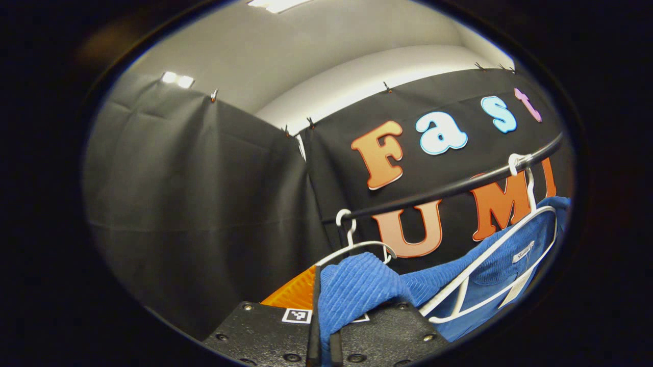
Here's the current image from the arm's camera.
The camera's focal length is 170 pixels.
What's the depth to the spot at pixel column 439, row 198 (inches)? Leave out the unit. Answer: 7.8
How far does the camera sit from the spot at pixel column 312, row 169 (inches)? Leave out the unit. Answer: 38.4
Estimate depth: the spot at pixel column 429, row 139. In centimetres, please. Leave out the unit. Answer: 59.0
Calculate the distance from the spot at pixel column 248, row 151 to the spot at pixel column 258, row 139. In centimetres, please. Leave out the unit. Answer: 13.4
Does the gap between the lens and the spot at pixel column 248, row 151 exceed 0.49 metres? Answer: yes
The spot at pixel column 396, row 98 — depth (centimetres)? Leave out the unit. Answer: 71.5
